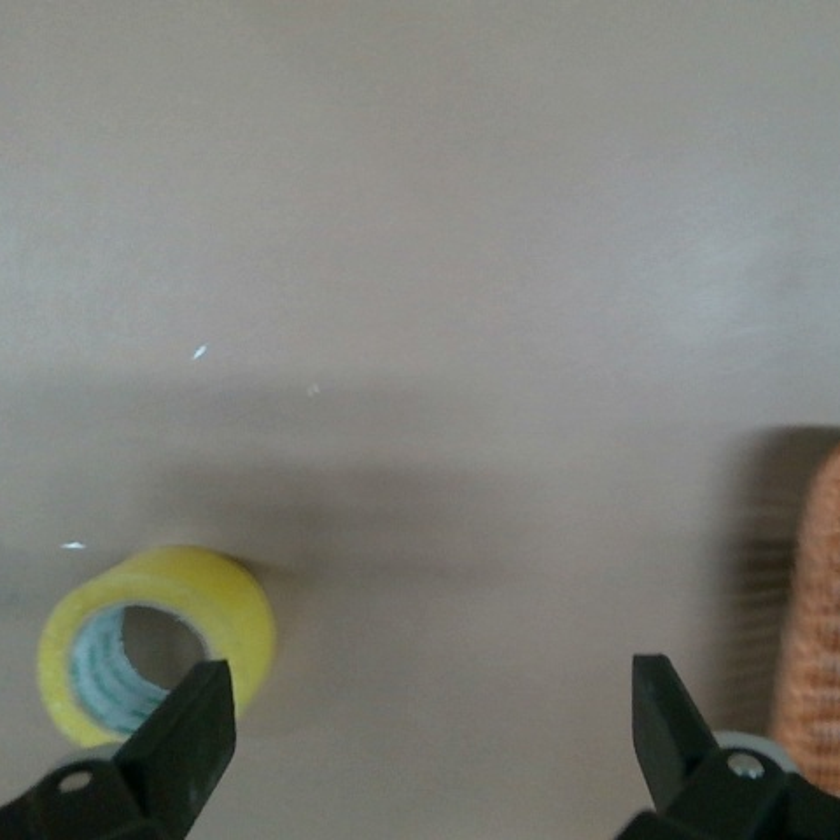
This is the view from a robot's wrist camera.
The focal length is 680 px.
* **Up/down to aim the gripper at the tape (camera frame):** down
* **end effector lateral offset to the tape (cm):** left by 18.5
* **remaining gripper advance to the tape (cm):** 17.3
